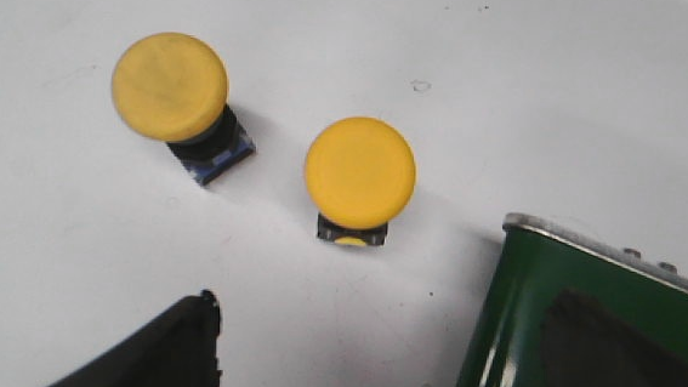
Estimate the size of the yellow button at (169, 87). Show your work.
Physical size ≈ 3.7 cm
Edge pixels: (112, 87), (227, 87)
Size in pixels = 227 − 112 = 115 px
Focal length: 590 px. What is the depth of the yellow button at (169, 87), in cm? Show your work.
Distance from the camera = focal length × physical size ÷ size in pixels = 590 × 3.7 ÷ 115 = 19.0 cm
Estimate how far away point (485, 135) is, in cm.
28.6
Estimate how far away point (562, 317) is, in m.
0.120
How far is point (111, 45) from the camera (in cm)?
27.7
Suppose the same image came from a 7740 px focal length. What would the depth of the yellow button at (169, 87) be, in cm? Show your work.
Distance from the camera = focal length × physical size ÷ size in pixels = 7740 × 3.7 ÷ 115 = 249.0 cm
